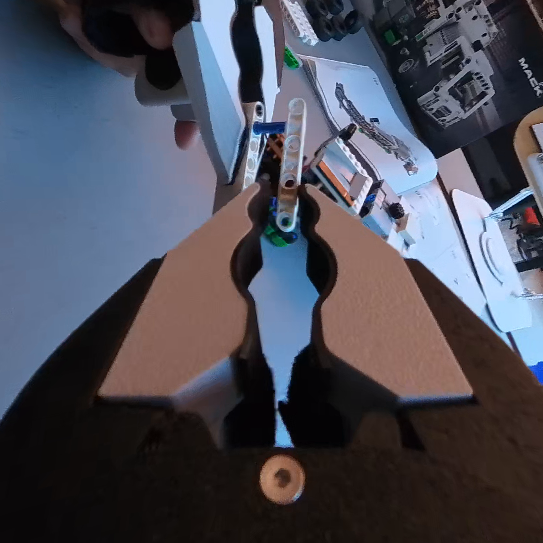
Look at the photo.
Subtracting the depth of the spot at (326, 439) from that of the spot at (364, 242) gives -15 cm.
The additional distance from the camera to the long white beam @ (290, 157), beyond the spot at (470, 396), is 8 cm.
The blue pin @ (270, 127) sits 15 cm from the camera.
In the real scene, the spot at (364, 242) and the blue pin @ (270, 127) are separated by 8 cm, point to point.
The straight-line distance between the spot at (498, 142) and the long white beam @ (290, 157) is 147 cm.
